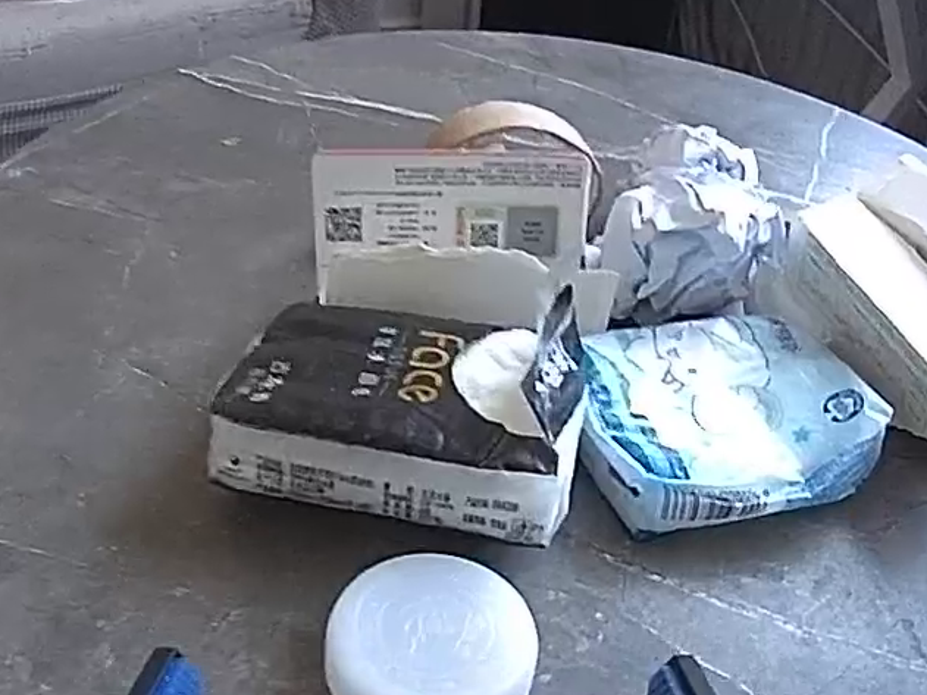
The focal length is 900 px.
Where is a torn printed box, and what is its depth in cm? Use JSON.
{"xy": [448, 229], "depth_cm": 24.3}
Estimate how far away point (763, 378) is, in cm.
22.1
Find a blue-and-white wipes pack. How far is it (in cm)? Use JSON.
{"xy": [727, 420], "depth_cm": 21.1}
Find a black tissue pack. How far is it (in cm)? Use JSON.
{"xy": [390, 413], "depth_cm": 17.9}
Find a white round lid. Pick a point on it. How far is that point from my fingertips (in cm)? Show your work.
Where the fingertips would meet: pixel (415, 672), depth ≈ 13.1 cm
White round lid: pixel (434, 656), depth ≈ 15.9 cm
Ahead = object depth - fingertip depth = 15.9 - 13.1 = 2.8 cm
Right of the fingertips ≈ 0.3 cm
Down from the fingertips ≈ 0.4 cm
Distance = √(ahead² + right² + down²) = √(2.8² + 0.3² + 0.4²) = 2.8 cm
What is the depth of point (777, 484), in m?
0.197
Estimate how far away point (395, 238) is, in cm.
24.5
